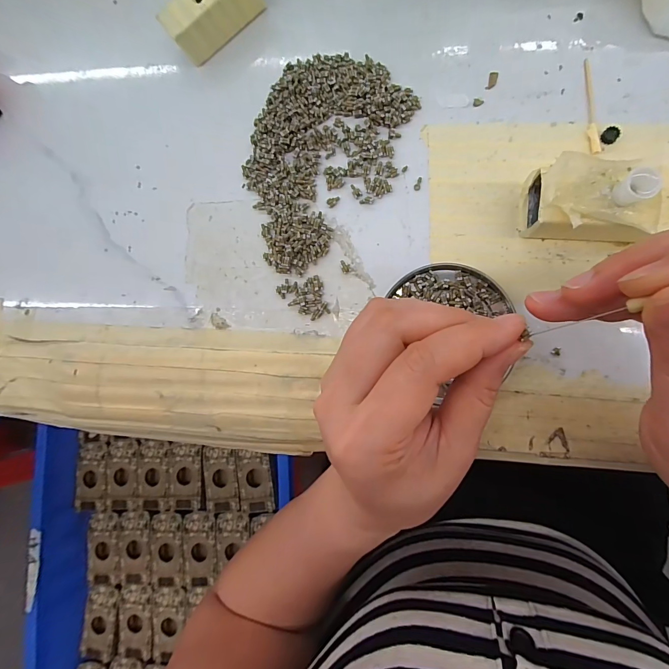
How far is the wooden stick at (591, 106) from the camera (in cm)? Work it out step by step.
Edges: (584, 60), (597, 154)
Real size ~ 5.6 cm
Apparent size = sqrt((597 - 584)**2 + (154 - 60)**2) = 95 px
Focal length ~ 350 px
Depth = focal length * real size / apparent size = 350 * 5.6 / 95 = 20.6 cm
